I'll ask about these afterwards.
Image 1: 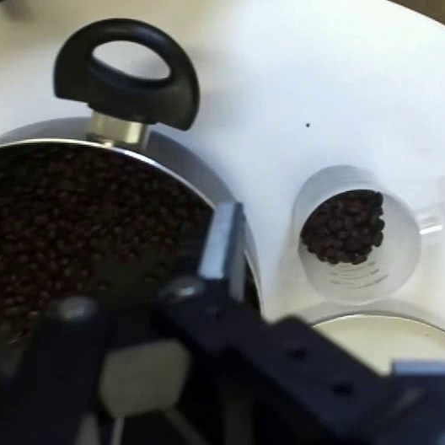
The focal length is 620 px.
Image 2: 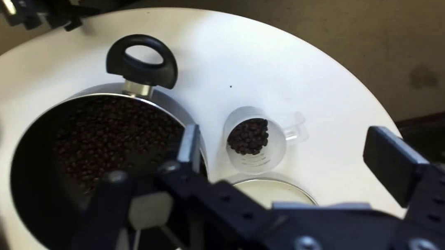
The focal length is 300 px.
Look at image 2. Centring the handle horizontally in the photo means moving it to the right.
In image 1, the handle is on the left.
